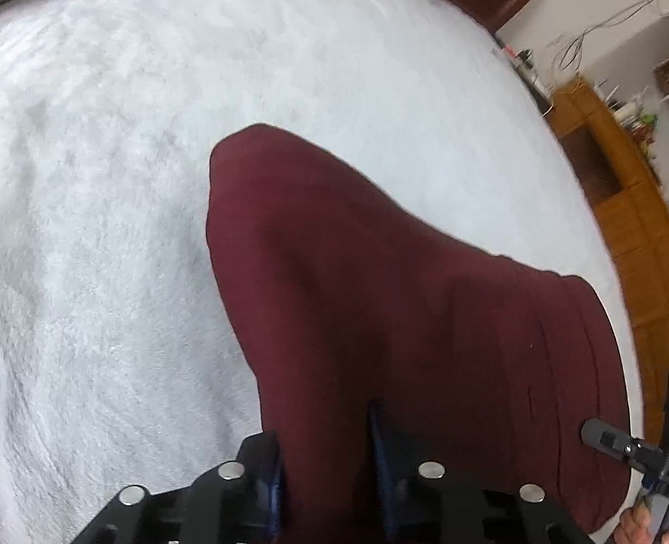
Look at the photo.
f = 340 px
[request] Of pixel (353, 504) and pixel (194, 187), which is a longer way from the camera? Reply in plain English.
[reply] Pixel (194, 187) sits farther back.
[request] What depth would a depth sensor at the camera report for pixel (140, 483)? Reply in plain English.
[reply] 102 mm.
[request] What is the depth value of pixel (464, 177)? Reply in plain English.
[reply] The camera is 336 mm from pixel (464, 177).
